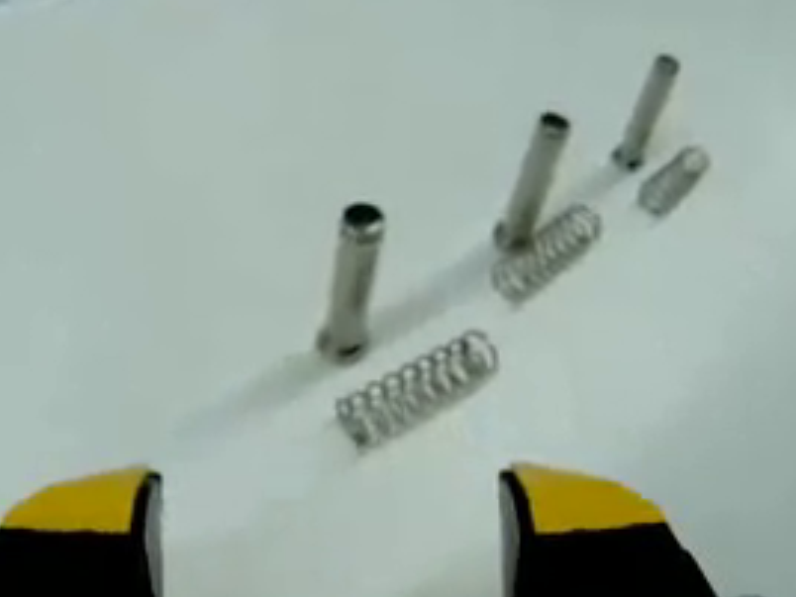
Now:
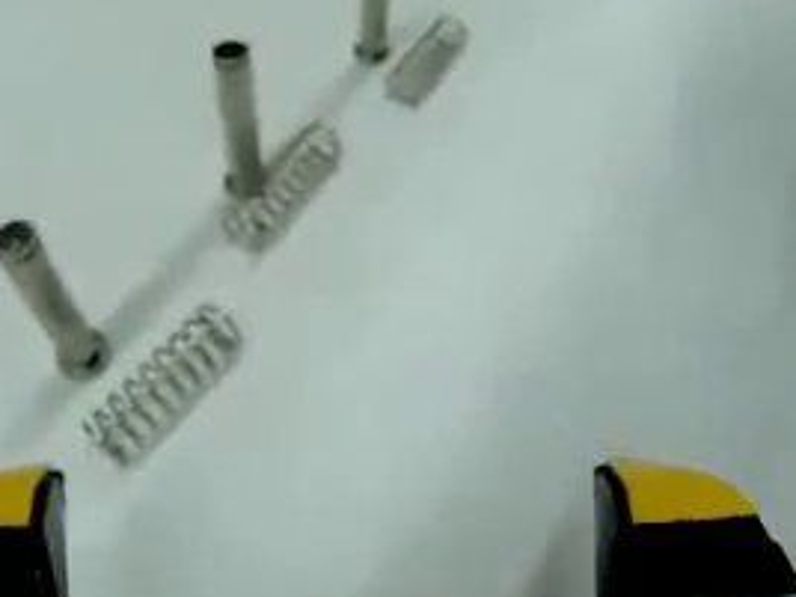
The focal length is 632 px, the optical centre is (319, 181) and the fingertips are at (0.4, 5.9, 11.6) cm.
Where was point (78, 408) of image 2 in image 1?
[332, 386]
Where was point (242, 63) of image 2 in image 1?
[561, 135]
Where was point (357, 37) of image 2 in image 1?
[620, 142]
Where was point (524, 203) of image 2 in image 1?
[731, 323]
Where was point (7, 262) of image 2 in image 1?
[348, 236]
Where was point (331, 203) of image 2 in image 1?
[581, 277]
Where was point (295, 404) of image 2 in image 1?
[525, 436]
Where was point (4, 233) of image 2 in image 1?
[353, 210]
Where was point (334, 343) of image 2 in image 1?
[566, 394]
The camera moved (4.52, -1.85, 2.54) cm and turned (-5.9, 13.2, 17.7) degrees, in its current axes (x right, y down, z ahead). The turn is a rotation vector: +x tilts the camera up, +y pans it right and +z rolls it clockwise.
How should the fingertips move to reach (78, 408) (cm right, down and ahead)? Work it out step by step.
Same point in image 1: (332, 386)
Lens distortion: too large to triangulate
Estimated depth ≈ 16.3 cm
Right of the camera ≈ -6.9 cm
Down from the camera ≈ 6.5 cm
Offset = (right, down, depth) − fingertips = (-6.9, 6.5, 16.3) − (0.4, 5.9, 11.6) = (-7.3, 0.6, 4.7) cm
Between the fingers? no
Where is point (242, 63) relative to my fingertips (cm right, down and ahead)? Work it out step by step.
Same point in image 1: (561, 135)
Lens distortion: too large to triangulate
Estimated depth ≈ 17.9 cm
Right of the camera = (x − centre x) × depth ÷ focal length = (242 − 319) × 17.9 ÷ 632 = -2.2 cm
Down from the camera = (y − centre y) × depth ÷ focal length = (63 − 181) × 17.9 ÷ 632 = -3.3 cm
Offset = (right, down, depth) − fingertips = (-2.2, -3.3, 17.9) − (0.4, 5.9, 11.6) = (-2.6, -9.2, 6.3) cm
Between the fingers? no
